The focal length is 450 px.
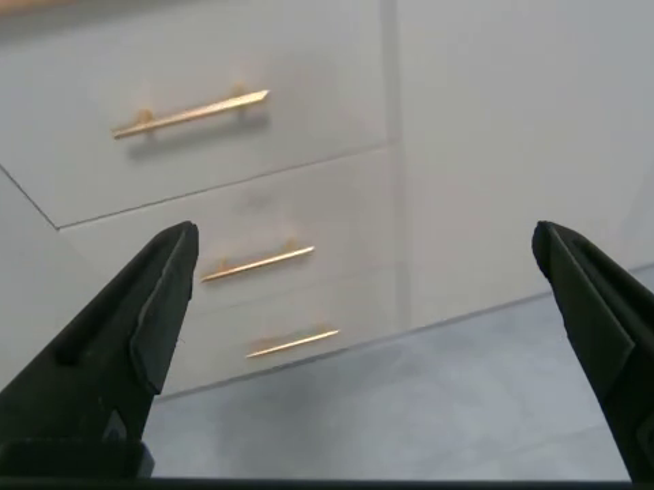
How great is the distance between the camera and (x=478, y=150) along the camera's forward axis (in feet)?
1.883

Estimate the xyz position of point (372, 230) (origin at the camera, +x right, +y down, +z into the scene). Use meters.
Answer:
(0.066, -0.021, 0.636)

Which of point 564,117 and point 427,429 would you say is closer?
point 564,117

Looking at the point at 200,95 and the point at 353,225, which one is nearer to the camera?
the point at 200,95

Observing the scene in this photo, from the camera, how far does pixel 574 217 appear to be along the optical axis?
28.73 inches

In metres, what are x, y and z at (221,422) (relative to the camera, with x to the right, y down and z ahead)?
(-0.218, 0.367, 0.920)

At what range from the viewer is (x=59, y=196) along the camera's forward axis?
0.489 metres

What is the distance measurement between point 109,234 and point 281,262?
0.225 metres

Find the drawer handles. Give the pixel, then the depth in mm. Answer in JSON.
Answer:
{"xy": [191, 116], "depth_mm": 440}

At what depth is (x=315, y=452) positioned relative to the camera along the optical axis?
84.7 centimetres

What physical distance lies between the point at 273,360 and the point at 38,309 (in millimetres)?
395

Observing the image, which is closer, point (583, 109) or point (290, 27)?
point (290, 27)

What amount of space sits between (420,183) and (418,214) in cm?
5.9

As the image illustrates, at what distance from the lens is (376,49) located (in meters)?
0.444

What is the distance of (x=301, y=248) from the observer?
630 millimetres

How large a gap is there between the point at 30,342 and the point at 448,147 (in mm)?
661

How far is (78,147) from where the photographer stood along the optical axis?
45.2 cm

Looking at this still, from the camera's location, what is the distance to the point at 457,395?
2.863 feet
